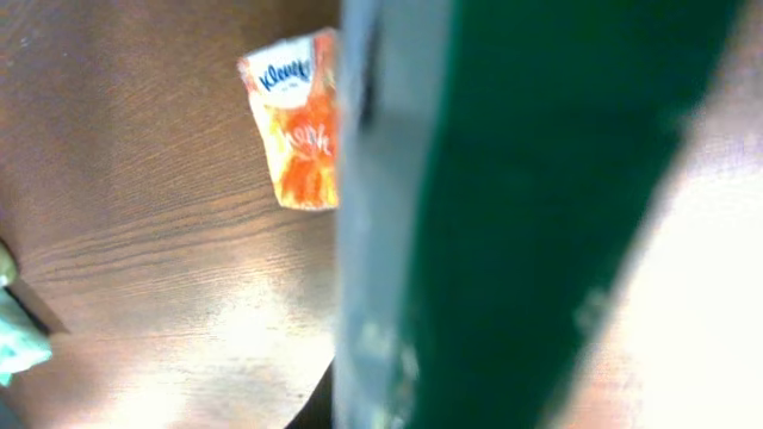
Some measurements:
**Please estimate the real-world length of the packet, taking its longest visible dimension. (in mm)**
78 millimetres

